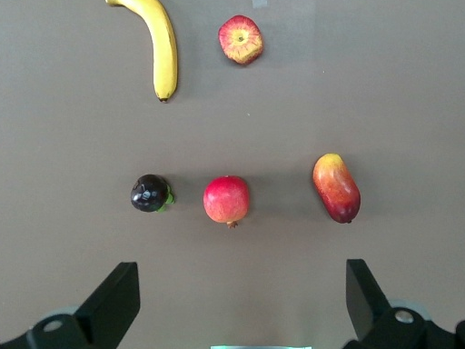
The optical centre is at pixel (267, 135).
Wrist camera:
Estimate the offset from the camera to the banana in mm, expressed along x right, y up, z backward.
(-203, 213, -552)

Tell me the coordinates of the apple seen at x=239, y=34 in the camera's frame of reference, where the axes are x right, y up, z backward, in mm.
(-42, 154, -533)

